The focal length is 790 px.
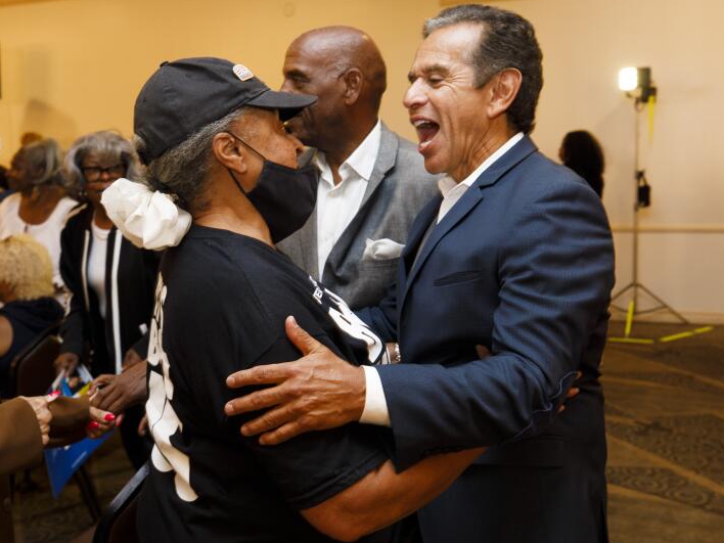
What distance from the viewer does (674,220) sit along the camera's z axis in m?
8.09

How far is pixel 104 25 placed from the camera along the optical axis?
1039 centimetres

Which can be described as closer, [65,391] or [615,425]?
[65,391]

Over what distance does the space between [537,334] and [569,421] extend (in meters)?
0.33

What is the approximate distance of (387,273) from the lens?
7.14ft

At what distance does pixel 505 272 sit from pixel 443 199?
0.43 m

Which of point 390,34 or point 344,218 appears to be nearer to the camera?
point 344,218

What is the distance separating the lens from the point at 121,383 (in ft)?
7.80

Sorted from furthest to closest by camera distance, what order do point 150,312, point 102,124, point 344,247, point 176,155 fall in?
point 102,124 > point 150,312 > point 344,247 > point 176,155

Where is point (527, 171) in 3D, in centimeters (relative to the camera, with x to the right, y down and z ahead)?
(33, -20, 157)

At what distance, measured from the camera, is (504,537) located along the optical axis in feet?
5.20

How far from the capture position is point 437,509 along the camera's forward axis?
166cm

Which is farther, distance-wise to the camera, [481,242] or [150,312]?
[150,312]

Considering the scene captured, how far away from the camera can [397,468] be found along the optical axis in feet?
4.10

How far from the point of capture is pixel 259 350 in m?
1.18

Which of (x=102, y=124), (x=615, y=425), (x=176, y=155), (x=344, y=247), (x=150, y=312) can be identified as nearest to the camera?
(x=176, y=155)

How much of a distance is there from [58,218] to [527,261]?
4.33 meters

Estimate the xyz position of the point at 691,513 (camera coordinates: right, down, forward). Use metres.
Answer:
(1.53, 1.13, 3.66)

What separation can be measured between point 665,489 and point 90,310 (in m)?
2.89

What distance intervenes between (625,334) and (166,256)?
22.3 feet

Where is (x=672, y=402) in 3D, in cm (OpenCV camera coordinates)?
(210, 88, 532)

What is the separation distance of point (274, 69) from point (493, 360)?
8.68 meters

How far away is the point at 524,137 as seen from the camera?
5.59 feet
